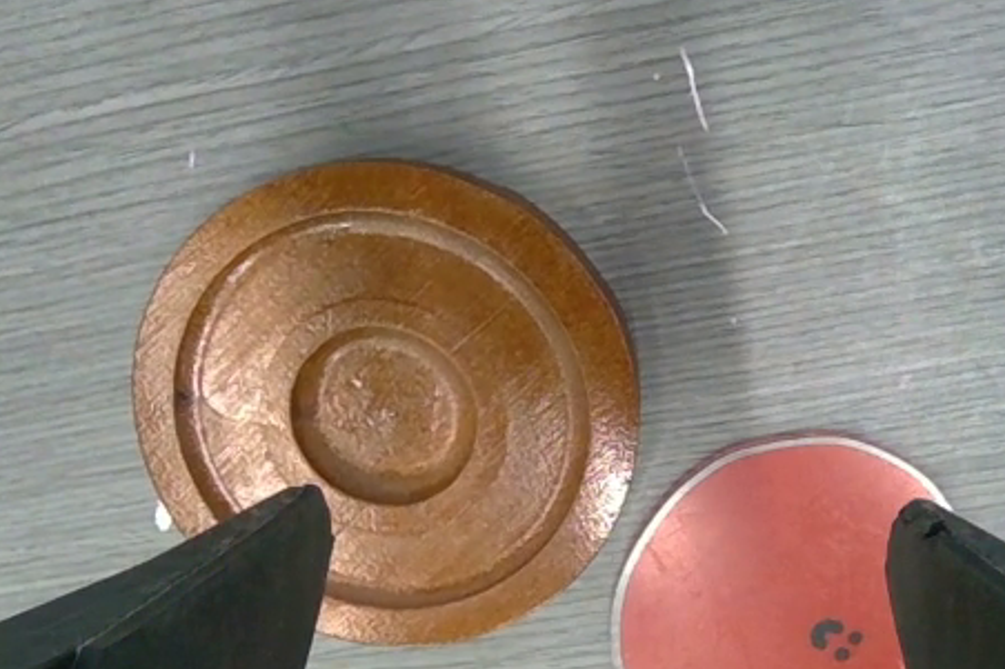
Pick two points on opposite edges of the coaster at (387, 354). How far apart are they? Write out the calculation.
True size ≈ 10.7 cm
Opposite edges: (185, 242), (599, 542)
Apparent size = √((599 − 185)² + (542 − 242)²) = 511 px
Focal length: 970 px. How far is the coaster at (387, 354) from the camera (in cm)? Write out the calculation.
Distance = focal length × true size / apparent size = 970 × 10.7 / 511 = 20.3 cm
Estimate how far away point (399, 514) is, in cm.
21.5
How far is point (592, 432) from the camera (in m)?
0.205
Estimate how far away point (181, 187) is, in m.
0.203
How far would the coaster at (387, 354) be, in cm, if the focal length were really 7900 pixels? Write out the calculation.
Distance = focal length × true size / apparent size = 7900 × 10.7 / 511 = 165.4 cm
